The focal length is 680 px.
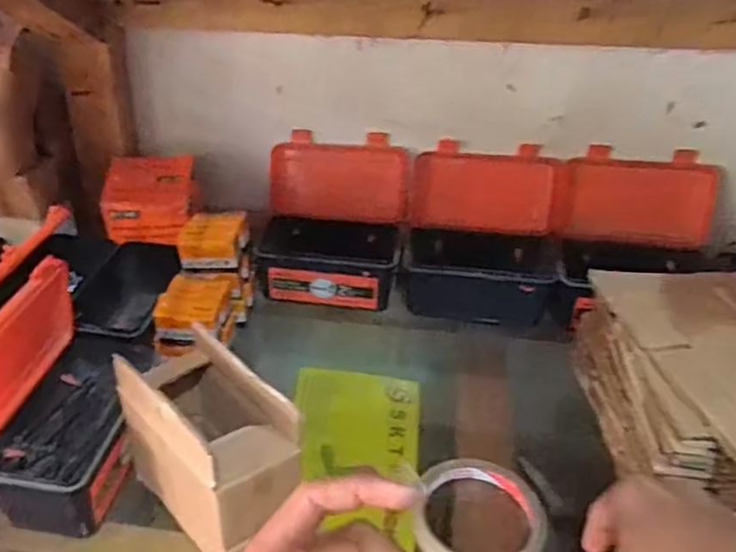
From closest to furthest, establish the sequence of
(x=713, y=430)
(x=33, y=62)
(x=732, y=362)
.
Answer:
1. (x=713, y=430)
2. (x=732, y=362)
3. (x=33, y=62)

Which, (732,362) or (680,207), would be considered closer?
(732,362)

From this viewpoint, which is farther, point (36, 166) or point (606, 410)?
point (36, 166)

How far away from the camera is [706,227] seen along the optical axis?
0.693 meters

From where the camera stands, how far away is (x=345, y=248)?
2.326ft

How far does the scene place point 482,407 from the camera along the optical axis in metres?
0.747

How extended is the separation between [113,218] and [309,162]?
8.23 inches

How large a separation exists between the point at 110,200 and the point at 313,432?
1.095 ft

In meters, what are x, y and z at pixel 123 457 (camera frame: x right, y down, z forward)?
(-0.178, 0.133, 0.486)

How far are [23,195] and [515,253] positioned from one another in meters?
0.505

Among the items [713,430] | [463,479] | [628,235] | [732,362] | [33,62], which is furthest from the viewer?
[628,235]

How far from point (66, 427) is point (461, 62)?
18.71 inches

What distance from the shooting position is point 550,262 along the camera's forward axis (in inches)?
27.14

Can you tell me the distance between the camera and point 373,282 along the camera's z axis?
656mm

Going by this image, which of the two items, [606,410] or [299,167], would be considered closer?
[606,410]

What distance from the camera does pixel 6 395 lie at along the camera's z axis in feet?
1.494

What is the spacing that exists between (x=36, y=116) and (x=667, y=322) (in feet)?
1.953

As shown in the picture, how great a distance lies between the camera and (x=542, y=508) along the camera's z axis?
0.485 m

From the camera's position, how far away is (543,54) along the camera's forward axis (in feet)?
2.109

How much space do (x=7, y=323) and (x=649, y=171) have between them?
0.590 meters

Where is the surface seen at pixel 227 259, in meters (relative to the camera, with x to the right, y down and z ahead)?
(-0.129, -0.015, 0.618)

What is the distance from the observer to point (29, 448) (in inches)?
18.05

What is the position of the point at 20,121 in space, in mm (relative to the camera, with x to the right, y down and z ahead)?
(-342, -153, 649)
